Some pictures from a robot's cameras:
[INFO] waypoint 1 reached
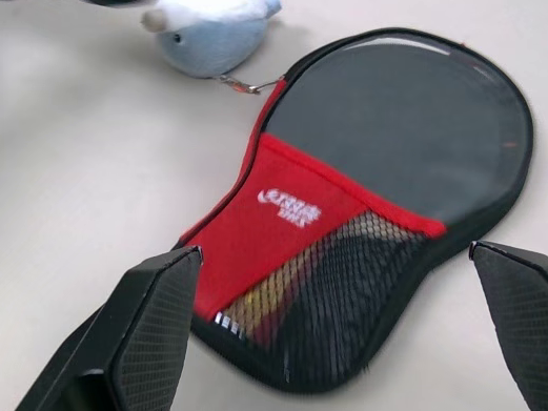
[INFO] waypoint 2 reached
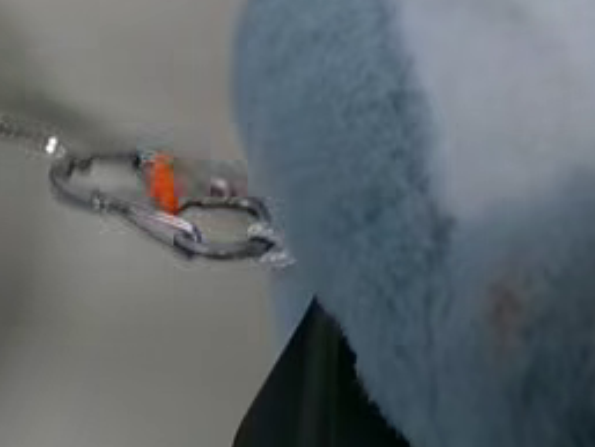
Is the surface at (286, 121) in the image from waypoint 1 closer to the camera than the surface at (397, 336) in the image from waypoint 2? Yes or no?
no
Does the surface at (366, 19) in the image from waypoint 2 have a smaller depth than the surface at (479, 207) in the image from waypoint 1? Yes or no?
yes
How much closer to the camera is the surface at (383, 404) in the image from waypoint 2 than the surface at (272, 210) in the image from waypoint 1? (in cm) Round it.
18 cm
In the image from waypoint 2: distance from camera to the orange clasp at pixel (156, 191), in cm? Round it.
~14 cm
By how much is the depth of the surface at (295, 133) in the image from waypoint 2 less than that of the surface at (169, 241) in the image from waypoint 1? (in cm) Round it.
17 cm
